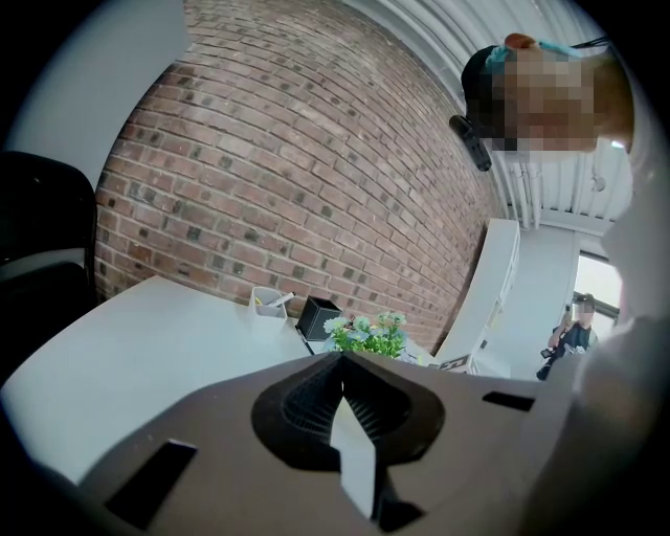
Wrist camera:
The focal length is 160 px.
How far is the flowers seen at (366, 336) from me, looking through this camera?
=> I'd estimate 279 millimeters.
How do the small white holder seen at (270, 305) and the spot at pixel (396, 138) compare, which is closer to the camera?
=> The small white holder seen at (270, 305).
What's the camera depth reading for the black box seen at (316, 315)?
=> 441 millimeters or so.
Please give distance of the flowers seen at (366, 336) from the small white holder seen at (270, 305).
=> 297 millimeters or so.
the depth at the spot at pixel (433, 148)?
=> Close to 661 millimeters.
